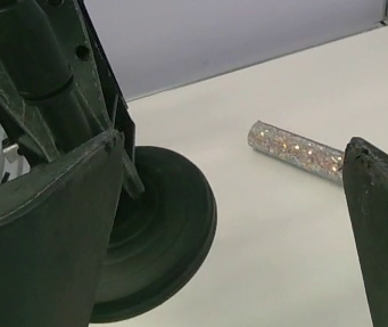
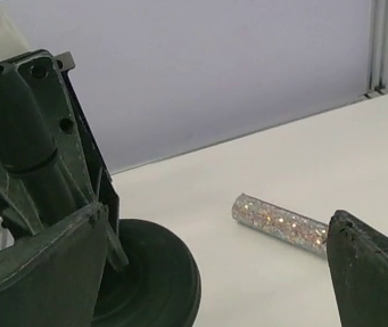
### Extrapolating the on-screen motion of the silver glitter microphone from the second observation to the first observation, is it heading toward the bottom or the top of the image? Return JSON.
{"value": "the top"}

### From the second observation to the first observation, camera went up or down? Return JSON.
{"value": "down"}

